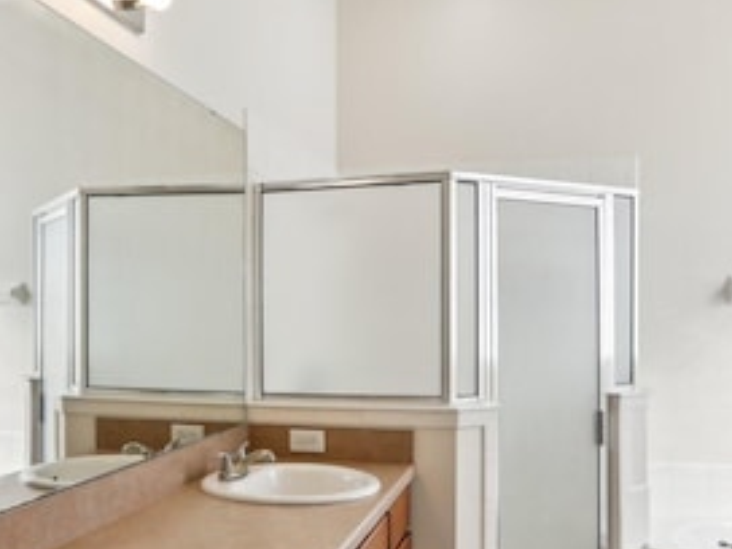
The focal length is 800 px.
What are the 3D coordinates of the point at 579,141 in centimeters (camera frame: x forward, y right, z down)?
(351, 91, -57)

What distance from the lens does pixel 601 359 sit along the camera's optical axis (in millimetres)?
2876

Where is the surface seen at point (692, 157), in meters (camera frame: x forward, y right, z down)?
(3.41, 1.35, -0.48)

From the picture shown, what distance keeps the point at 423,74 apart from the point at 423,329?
156 centimetres

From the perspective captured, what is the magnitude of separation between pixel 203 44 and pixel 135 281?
730mm

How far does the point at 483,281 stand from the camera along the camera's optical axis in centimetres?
260

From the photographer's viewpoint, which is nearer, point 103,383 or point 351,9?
point 103,383

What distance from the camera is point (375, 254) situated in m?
2.61

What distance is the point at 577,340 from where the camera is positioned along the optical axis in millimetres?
2843

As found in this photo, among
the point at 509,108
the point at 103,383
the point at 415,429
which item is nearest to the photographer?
the point at 103,383

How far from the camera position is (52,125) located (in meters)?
1.59

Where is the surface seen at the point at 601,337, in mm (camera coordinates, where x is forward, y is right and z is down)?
(2882, 830, 227)

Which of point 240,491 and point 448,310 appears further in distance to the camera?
point 448,310

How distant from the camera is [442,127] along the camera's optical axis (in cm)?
364

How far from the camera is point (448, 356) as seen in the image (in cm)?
250

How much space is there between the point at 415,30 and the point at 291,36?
791 millimetres

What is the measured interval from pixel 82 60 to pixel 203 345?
3.14 ft

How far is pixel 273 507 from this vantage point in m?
1.90

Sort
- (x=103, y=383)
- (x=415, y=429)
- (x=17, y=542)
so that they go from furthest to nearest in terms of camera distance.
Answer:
1. (x=415, y=429)
2. (x=103, y=383)
3. (x=17, y=542)

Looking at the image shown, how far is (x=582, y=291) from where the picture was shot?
9.41 feet

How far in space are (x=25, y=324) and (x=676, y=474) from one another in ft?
9.08

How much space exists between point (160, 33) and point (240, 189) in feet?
2.09
